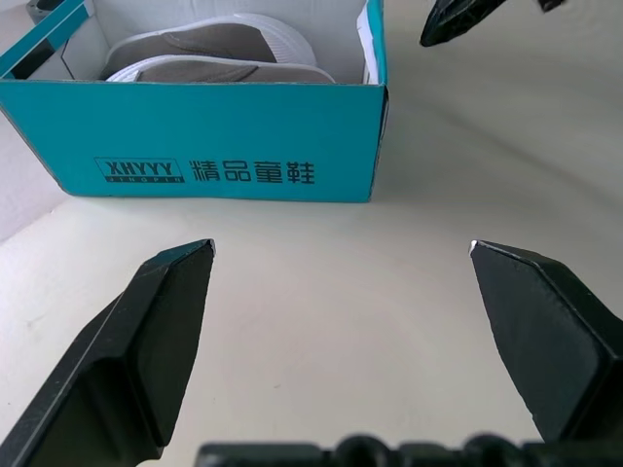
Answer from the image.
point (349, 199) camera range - 9.9 in
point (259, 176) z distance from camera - 9.4 in
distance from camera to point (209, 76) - 9.5 in
